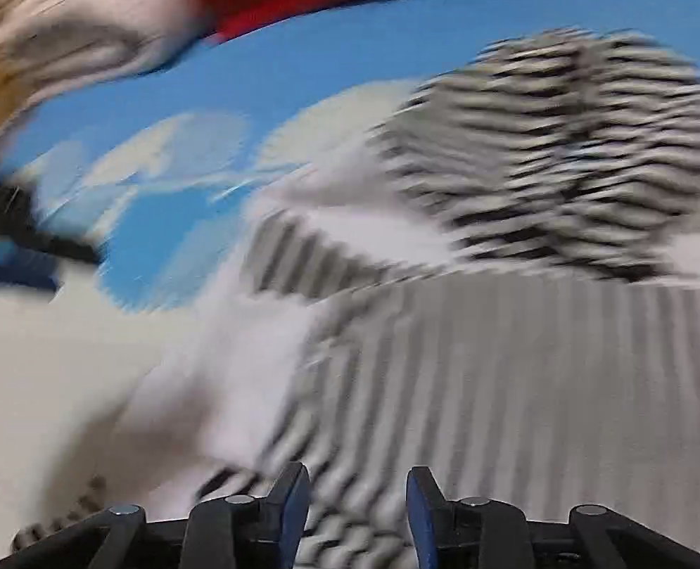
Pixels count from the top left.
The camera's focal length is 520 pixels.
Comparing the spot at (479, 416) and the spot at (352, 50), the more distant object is the spot at (352, 50).
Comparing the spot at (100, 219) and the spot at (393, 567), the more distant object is the spot at (100, 219).
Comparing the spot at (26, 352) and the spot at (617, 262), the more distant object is the spot at (26, 352).
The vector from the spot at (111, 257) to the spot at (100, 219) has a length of 9.1 centimetres.
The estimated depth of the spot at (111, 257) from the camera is 48.8 centimetres.
